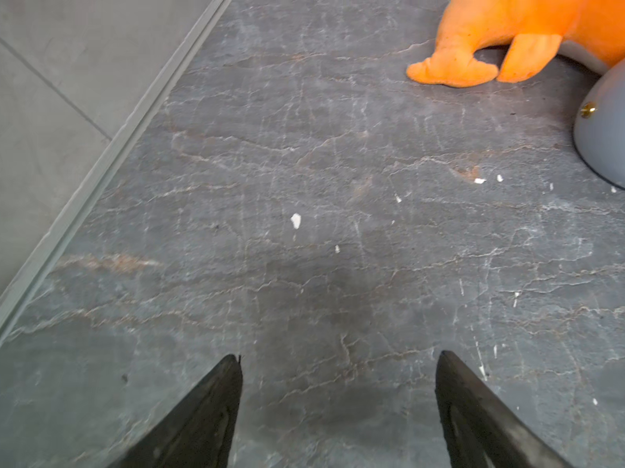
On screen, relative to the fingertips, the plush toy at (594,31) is higher.
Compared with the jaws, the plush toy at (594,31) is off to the right.
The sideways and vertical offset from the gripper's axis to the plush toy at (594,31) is 0.184 m to the right and 0.118 m up.
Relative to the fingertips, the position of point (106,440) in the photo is lower.
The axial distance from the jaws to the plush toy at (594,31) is 0.162 m.
